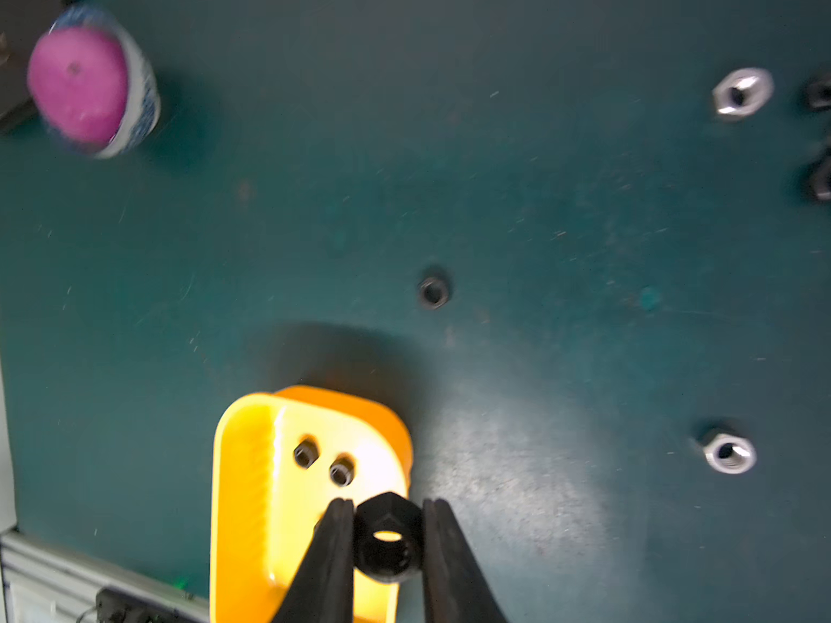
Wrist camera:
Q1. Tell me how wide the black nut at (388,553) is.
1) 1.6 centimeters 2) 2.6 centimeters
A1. 1)

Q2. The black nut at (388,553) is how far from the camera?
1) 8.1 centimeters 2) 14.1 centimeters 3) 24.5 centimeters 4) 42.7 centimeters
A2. 1)

